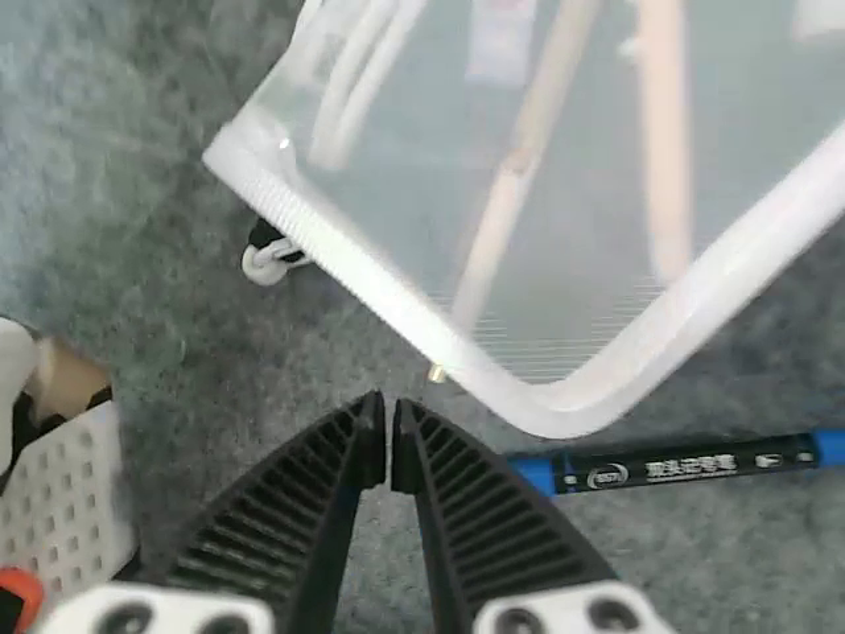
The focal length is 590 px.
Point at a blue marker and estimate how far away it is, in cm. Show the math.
Position in the image: (660, 465)
Opposite edges: (676, 445), (679, 482)
Apparent span = sqrt((679 - 676)^2 + (482 - 445)^2) = 37 px
Physical span ≈ 1.1 cm
Distance = focal length * physical span / apparent span = 590 * 1.1 / 37 = 17.5 cm
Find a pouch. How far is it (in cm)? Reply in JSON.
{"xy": [567, 185], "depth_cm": 17.8}
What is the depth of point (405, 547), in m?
0.201
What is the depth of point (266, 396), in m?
0.200
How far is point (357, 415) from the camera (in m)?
0.124
